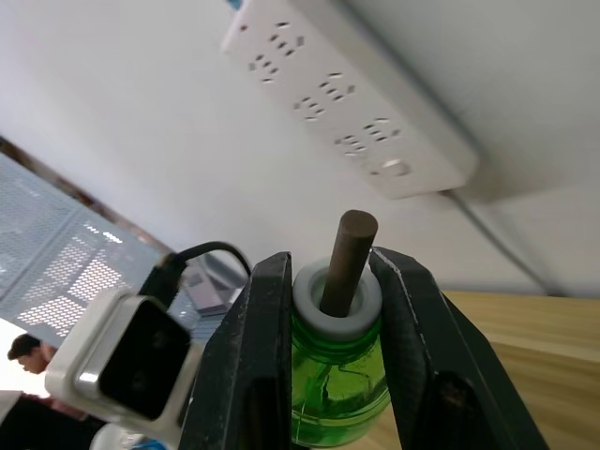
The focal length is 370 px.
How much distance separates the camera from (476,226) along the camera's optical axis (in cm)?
31.4

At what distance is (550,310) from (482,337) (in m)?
0.325

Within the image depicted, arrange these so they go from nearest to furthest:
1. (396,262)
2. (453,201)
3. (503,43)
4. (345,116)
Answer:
(396,262) → (503,43) → (345,116) → (453,201)

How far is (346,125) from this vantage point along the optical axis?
0.252 m

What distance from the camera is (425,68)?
218 millimetres

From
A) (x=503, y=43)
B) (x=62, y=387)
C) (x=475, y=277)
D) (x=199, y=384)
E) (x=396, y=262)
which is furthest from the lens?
(x=475, y=277)

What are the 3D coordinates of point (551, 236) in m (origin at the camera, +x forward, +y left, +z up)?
(0.281, -0.195, -0.007)

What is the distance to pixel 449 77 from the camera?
21.4 cm

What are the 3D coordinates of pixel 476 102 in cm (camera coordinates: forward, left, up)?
(21.8, -10.6, 7.6)

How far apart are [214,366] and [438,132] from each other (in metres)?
0.208

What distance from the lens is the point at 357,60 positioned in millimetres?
204

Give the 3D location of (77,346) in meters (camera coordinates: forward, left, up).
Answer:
(0.141, 0.088, -0.046)

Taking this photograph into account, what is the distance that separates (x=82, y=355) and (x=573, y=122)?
0.265 metres

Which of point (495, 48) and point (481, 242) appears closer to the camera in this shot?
point (495, 48)

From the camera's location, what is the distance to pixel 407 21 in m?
0.200

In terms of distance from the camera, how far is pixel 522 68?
189 millimetres

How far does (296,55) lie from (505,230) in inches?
8.63

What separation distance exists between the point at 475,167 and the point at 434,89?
0.058 meters

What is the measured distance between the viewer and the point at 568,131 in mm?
204

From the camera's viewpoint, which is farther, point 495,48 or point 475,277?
point 475,277

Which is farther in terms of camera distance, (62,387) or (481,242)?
(481,242)

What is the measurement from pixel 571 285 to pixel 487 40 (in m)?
0.242

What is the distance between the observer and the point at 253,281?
7.9cm
